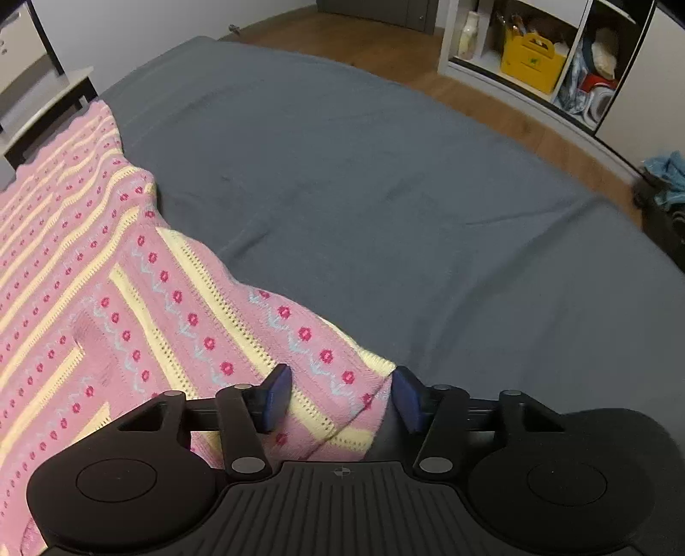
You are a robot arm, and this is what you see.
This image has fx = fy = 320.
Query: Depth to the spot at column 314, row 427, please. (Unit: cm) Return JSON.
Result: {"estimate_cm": 15}
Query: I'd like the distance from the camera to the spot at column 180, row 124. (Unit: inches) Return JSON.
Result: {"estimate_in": 11}
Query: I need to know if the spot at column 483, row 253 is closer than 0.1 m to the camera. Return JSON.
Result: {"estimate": false}
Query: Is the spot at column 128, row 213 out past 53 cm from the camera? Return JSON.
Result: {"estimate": false}
